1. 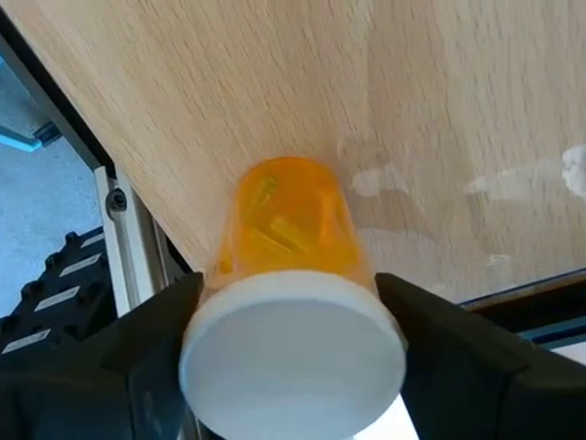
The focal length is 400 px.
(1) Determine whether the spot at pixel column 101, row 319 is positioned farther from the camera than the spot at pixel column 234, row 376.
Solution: Yes
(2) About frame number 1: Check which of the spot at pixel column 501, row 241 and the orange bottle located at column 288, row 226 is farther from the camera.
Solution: The spot at pixel column 501, row 241 is the more distant one.
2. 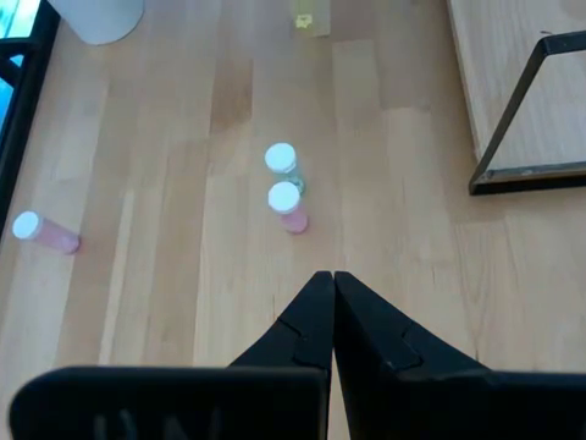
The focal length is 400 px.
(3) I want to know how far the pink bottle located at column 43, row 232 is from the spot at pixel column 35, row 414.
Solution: Somewhere around 398mm.
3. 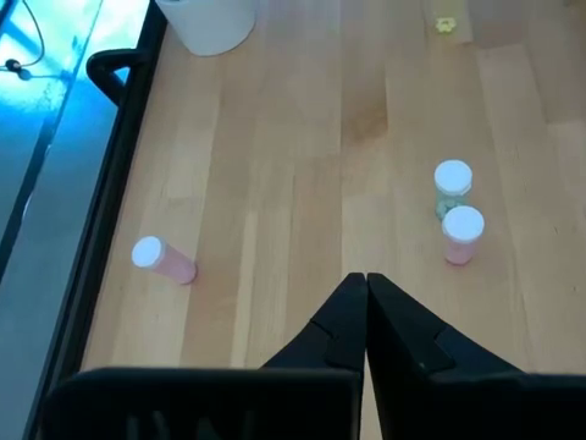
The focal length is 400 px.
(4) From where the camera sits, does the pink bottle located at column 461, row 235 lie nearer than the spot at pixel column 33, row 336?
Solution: Yes
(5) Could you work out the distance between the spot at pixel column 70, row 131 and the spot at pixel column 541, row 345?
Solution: Somewhere around 1878mm.
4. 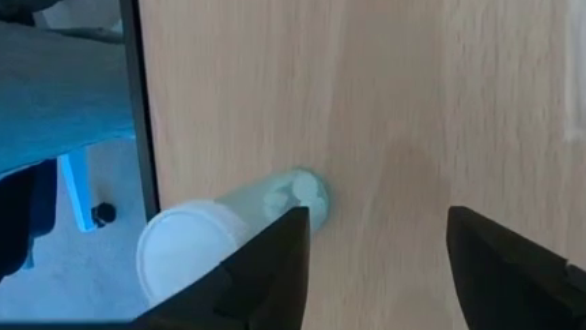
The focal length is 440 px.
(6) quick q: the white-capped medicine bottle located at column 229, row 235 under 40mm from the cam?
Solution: No
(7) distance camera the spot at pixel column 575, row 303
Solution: The depth is 58mm.
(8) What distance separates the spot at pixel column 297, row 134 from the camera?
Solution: 145mm.
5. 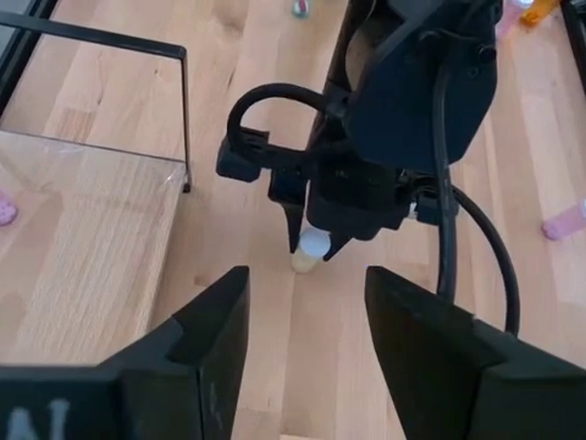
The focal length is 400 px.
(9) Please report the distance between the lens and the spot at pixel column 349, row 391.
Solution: 357mm.
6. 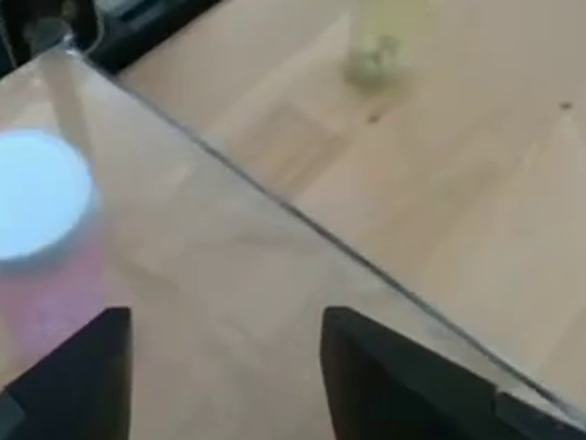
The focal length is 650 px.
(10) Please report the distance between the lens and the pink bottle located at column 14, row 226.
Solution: Maybe 98mm.
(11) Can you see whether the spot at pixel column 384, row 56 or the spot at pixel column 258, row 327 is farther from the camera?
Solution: It's the spot at pixel column 384, row 56.
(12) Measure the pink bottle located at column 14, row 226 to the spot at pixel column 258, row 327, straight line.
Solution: I'd say 74mm.
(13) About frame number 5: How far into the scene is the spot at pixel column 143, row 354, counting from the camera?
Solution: The spot at pixel column 143, row 354 sits about 60mm away.
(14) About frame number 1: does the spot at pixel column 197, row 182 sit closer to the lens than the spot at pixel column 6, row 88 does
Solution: Yes
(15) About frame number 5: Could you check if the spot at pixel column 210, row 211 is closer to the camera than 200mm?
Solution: No
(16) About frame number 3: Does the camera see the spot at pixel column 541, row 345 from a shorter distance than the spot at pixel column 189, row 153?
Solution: Yes
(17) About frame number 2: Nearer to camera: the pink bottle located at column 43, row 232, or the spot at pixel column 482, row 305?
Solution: Pretty sure it's the spot at pixel column 482, row 305.
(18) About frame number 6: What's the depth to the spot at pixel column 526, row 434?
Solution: About 71mm from the camera.
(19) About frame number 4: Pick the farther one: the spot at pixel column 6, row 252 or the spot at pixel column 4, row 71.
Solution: Looks like the spot at pixel column 6, row 252.
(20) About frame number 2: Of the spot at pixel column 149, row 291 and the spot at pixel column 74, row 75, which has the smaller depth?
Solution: The spot at pixel column 149, row 291, by the look of it.
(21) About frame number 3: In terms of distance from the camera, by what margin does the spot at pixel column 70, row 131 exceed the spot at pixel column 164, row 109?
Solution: About 1234mm.
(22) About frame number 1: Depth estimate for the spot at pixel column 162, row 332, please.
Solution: Depth: 68mm.
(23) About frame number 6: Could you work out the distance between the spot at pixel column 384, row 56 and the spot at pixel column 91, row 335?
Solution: Just about 203mm.
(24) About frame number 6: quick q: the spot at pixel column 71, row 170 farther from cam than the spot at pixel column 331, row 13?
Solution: No
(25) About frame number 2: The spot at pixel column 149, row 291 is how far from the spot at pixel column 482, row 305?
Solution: Around 302mm, point to point.
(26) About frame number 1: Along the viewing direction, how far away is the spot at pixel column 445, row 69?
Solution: Somewhere near 110mm.
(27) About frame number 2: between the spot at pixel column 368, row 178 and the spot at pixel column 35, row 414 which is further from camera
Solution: That would be the spot at pixel column 368, row 178.
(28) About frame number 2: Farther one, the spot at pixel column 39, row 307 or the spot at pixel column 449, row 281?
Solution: The spot at pixel column 39, row 307, I'd say.
